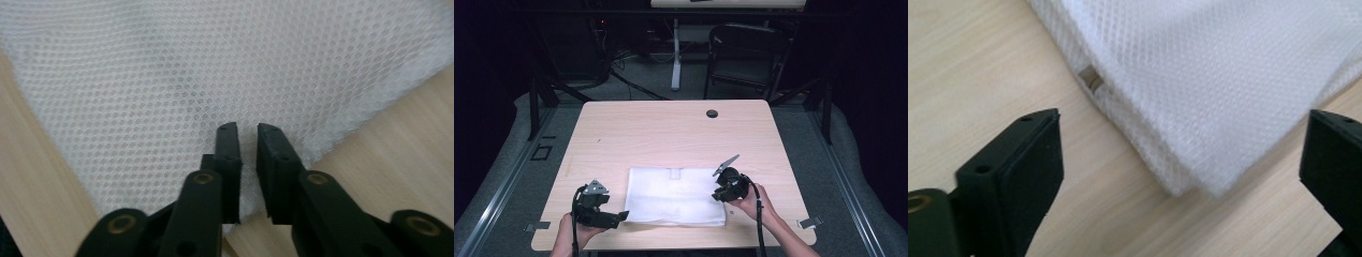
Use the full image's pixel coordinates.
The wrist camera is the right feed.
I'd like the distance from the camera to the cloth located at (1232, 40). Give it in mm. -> 183
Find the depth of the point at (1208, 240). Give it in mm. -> 164
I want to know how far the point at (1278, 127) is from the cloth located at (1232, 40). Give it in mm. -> 58
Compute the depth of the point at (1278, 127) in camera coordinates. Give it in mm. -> 163
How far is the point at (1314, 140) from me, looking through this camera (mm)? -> 92
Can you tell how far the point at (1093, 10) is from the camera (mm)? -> 168
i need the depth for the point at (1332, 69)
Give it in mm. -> 185
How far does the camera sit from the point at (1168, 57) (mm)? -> 172
